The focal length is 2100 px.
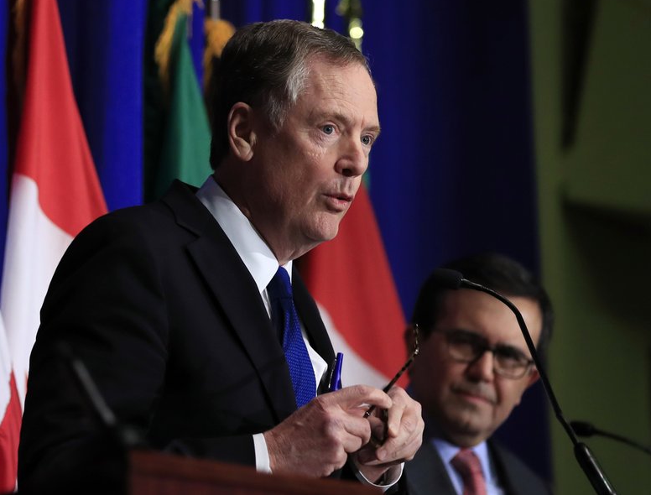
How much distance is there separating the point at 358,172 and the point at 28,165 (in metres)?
1.57

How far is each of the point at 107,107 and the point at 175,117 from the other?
0.59 m

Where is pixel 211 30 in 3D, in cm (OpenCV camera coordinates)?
(-38, -72, 694)

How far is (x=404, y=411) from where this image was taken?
349cm

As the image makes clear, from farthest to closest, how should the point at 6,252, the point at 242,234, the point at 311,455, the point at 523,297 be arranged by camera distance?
the point at 523,297 > the point at 6,252 > the point at 242,234 > the point at 311,455

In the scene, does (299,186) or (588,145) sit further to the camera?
(588,145)

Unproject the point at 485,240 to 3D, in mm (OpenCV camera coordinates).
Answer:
(727, -32, 9548)

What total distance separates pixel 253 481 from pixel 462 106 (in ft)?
24.5

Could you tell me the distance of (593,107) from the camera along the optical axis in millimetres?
9956

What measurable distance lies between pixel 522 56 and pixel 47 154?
4.45 metres

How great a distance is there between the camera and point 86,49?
5929 mm

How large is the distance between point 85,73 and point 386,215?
3.08 m

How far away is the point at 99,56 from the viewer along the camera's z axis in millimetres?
5859

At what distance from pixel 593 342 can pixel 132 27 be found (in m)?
4.87

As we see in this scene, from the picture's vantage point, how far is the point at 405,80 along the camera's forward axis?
9.10 metres

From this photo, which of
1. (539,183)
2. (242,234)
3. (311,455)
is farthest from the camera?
(539,183)

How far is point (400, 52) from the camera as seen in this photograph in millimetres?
9111

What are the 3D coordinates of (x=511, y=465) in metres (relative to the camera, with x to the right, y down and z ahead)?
(0.58, 0.67, 6.50)

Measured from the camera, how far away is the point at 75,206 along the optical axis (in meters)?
5.60

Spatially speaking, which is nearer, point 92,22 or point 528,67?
point 92,22

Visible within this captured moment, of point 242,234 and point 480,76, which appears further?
point 480,76

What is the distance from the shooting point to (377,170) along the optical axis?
880 cm

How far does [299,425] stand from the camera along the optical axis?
3191mm
